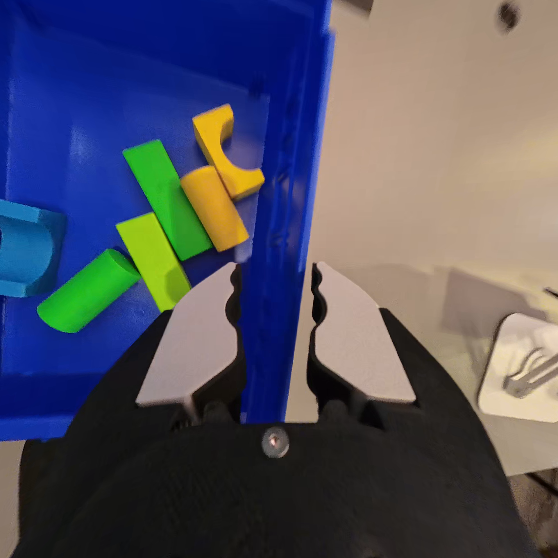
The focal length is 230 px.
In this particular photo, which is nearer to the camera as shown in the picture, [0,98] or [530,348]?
[0,98]

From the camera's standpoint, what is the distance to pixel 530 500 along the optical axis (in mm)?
1562

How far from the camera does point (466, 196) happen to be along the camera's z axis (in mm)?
318

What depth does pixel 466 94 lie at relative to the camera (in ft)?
0.984

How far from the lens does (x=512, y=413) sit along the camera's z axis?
0.392 m

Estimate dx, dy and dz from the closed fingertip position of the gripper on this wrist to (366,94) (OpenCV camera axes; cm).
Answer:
(9.1, -18.1, 9.4)

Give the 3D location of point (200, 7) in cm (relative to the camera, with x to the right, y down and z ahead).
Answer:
(-4.9, -16.9, 14.6)

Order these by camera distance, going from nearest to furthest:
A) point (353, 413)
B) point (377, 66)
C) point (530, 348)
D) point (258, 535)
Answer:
point (258, 535) < point (353, 413) < point (377, 66) < point (530, 348)

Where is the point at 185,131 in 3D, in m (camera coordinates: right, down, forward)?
(-0.079, -0.124, 0.197)

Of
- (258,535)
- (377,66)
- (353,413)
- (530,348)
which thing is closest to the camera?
(258,535)

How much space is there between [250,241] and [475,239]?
1.067 feet

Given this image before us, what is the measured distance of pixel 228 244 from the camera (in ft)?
0.611

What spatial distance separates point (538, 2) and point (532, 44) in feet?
0.176

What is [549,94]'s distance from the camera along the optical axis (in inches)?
13.35

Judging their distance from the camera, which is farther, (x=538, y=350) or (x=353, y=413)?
(x=538, y=350)

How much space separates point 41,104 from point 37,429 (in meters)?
0.226

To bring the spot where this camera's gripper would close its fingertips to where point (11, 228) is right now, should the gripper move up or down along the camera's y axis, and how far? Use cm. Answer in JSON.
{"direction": "up", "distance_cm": 2.9}

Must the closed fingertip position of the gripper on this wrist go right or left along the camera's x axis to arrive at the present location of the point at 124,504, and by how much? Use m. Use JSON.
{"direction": "left", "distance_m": 0.026}

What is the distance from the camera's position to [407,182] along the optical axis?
0.263 m

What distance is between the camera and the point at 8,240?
0.544 ft

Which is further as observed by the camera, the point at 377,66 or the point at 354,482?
the point at 377,66

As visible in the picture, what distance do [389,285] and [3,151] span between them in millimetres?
351

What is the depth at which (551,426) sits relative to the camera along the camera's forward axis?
429 mm

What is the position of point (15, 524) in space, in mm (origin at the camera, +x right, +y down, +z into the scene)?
(-223, 207, 198)

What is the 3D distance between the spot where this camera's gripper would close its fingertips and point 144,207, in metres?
0.133

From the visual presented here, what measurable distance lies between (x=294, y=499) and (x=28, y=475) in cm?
26.3

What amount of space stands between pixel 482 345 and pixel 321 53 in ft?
1.429
